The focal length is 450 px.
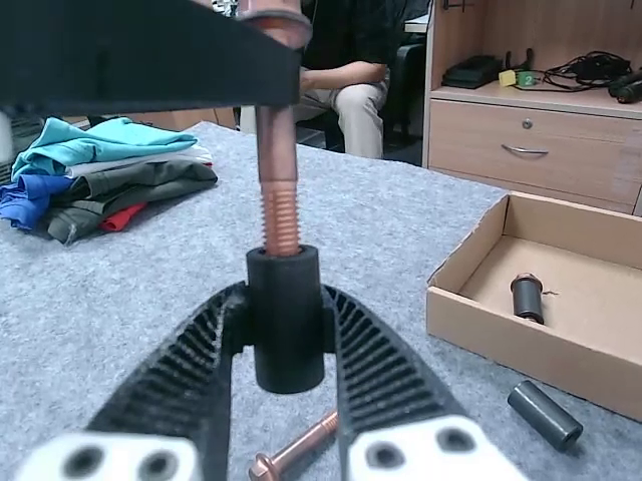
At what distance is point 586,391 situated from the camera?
25.4 cm

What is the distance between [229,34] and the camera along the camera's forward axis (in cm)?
9.9

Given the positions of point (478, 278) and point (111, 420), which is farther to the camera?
point (478, 278)

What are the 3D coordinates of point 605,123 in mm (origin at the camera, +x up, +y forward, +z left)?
(258, 1083, -685)

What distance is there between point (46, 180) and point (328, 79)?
3.666 feet

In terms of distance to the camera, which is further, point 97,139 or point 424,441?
point 97,139

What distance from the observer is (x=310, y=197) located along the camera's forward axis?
0.505 m

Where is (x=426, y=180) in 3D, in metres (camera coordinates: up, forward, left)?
(0.058, 0.510, -0.123)

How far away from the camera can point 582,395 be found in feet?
0.847

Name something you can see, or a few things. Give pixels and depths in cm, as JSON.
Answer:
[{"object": "held sleeve", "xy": [287, 316], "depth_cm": 12.0}]

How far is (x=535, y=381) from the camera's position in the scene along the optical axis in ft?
0.893

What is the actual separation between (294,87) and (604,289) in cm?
30.5

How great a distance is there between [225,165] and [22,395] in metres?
0.371

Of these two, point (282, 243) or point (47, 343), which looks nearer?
point (282, 243)

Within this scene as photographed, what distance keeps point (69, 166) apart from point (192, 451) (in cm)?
47.8

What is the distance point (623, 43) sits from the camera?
1.157 m

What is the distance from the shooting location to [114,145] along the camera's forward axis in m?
0.501

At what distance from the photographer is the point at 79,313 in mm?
377
